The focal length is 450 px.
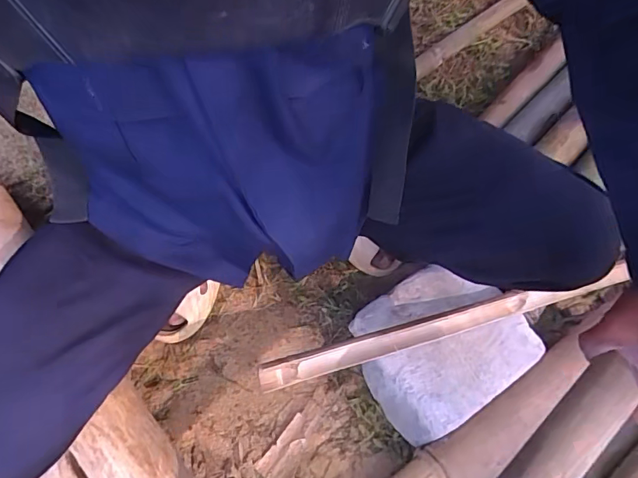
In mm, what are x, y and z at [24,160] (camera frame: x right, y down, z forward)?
(-539, -143, 829)

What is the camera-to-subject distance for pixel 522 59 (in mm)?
985

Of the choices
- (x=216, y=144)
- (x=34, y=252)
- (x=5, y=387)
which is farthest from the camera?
(x=34, y=252)

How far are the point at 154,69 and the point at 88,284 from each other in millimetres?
266

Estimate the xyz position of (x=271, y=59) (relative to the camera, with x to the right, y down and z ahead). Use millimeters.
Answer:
(-28, -105, 265)

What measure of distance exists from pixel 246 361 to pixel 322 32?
1.816 ft

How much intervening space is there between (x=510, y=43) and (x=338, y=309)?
2.338 ft

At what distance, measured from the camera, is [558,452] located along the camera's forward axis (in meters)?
0.329

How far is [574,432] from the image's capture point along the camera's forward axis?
13.02 inches

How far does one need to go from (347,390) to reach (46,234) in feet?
1.469

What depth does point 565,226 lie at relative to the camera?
0.486 m

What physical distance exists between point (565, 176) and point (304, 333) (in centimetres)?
42.8

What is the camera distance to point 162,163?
35.0cm

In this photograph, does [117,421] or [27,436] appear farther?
[117,421]

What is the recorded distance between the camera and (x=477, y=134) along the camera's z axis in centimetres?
50.2

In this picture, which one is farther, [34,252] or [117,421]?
[117,421]

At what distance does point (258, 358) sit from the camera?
70.3 centimetres

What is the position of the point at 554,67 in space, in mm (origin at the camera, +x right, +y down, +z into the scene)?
(448, -327, 863)

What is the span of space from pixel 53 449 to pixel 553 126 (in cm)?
85.2

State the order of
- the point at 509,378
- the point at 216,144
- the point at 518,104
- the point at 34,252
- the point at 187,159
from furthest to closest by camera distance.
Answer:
1. the point at 518,104
2. the point at 509,378
3. the point at 34,252
4. the point at 187,159
5. the point at 216,144

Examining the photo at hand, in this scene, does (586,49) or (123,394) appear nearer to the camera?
(586,49)

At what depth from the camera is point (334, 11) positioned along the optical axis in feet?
0.791

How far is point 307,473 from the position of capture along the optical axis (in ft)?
2.047
